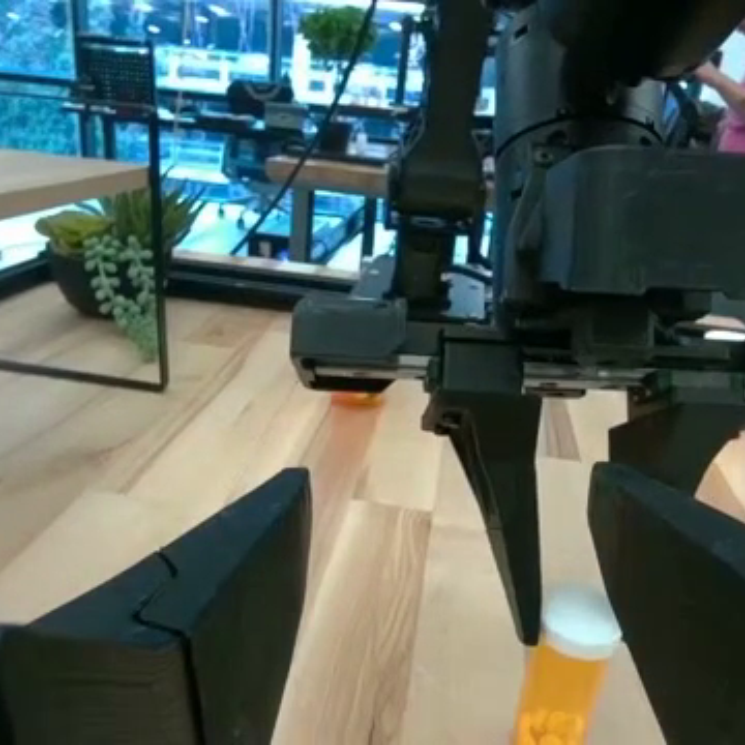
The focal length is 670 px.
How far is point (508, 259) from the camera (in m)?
0.200
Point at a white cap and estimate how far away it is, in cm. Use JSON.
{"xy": [580, 628], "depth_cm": 19.4}
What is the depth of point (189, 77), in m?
3.465
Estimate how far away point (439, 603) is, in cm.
28.9
